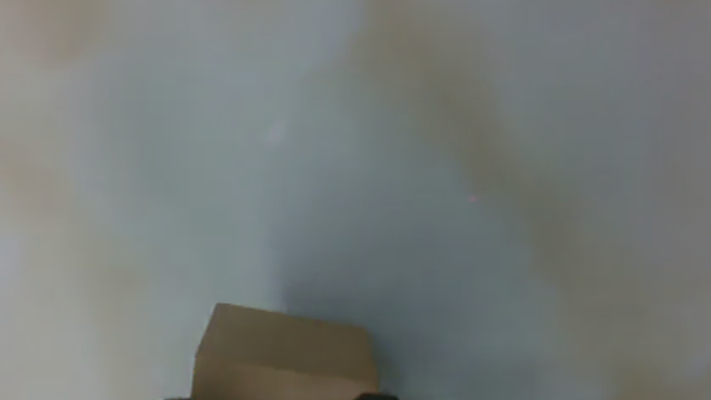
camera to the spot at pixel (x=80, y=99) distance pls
About 256 mm from the camera.

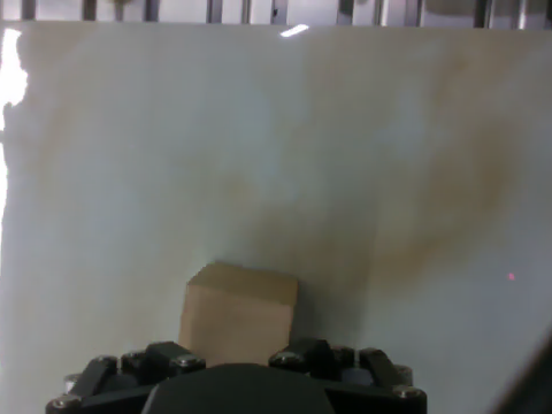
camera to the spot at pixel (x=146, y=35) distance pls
About 319 mm from the camera.

